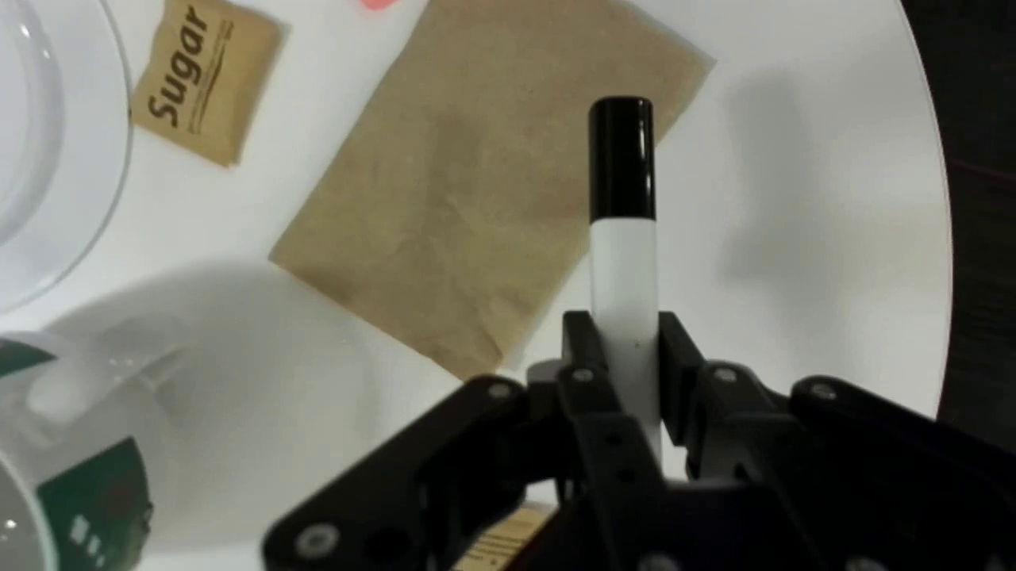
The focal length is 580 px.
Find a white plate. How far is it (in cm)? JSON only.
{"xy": [61, 64], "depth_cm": 23.0}
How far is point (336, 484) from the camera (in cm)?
9.4
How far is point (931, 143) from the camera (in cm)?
23.4
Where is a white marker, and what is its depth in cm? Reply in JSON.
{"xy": [622, 185], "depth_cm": 15.3}
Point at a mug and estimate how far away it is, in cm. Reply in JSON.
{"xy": [86, 433], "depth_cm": 19.0}
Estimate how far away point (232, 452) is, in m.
0.25
